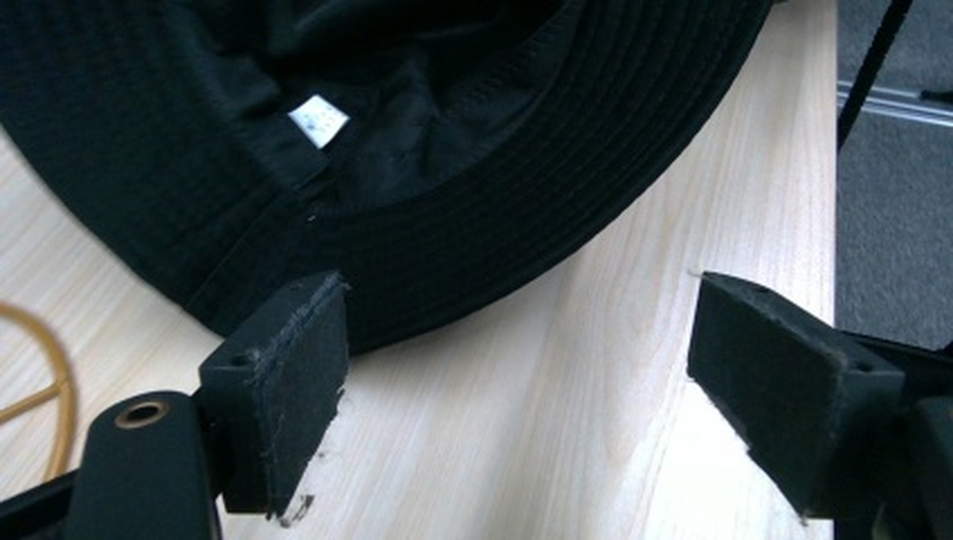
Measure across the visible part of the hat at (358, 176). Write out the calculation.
Real span: about 20.8 cm
Edges: (41, 176), (657, 176)
Span in pixels = 657 - 41 = 616 px
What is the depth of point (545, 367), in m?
0.192
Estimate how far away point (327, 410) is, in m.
0.089
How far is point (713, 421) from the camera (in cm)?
17.8
